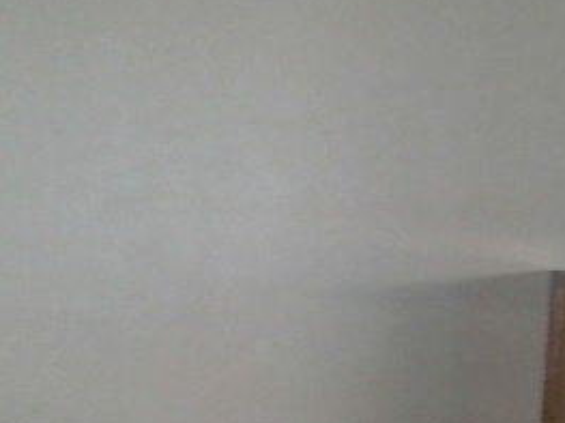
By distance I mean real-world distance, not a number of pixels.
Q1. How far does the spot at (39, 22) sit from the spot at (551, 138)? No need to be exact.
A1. 41 centimetres

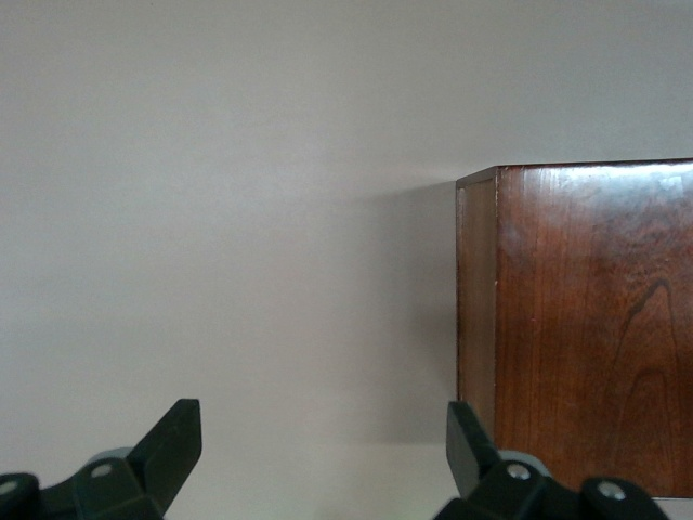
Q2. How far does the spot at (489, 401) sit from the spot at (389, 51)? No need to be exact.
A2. 48 centimetres

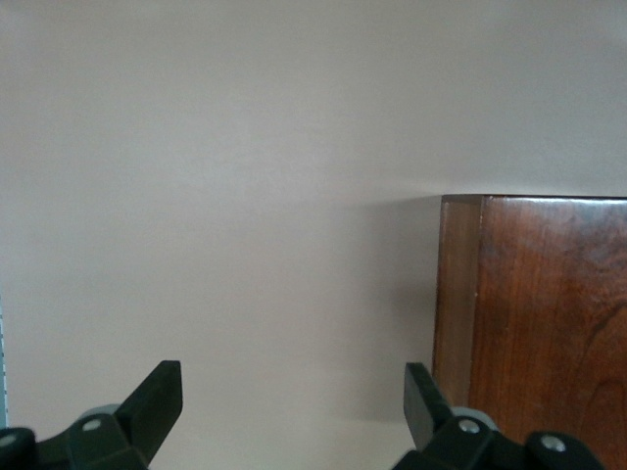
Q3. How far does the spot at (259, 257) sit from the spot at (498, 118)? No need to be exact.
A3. 46 centimetres

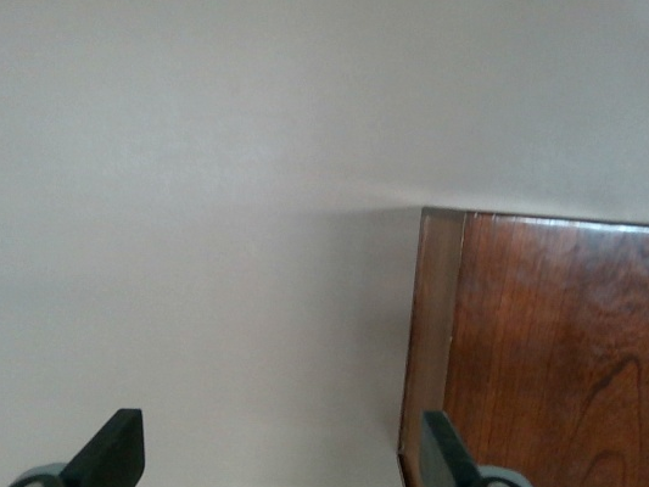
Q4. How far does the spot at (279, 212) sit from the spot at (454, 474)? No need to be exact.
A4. 53 centimetres

